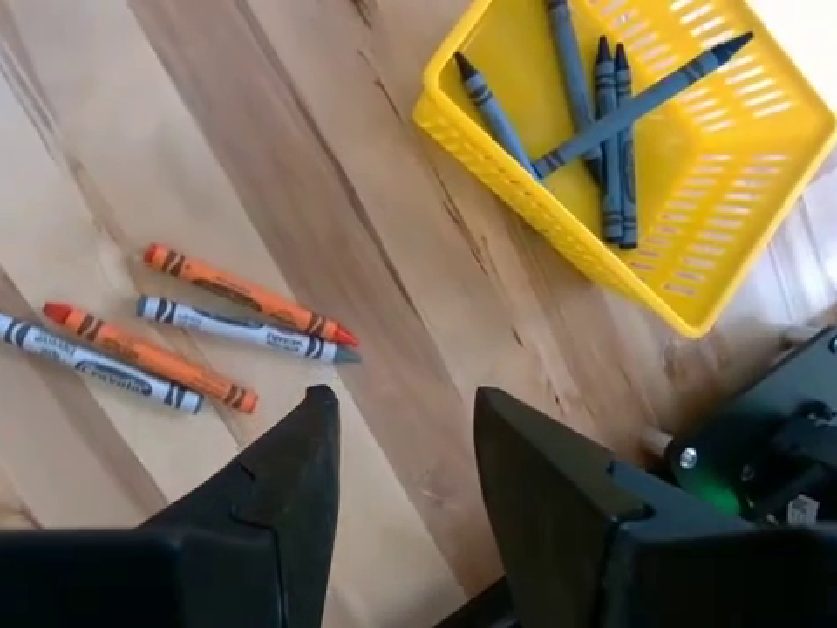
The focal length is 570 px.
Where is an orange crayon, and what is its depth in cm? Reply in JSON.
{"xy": [164, 259], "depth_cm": 21.4}
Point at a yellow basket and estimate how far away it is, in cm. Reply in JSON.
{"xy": [733, 145], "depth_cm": 25.9}
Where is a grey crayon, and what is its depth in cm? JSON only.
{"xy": [714, 58], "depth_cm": 22.0}
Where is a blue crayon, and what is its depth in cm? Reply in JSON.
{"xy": [605, 68], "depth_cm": 24.9}
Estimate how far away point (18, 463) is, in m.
0.22
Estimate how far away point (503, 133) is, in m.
0.24
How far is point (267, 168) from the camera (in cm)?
22.6
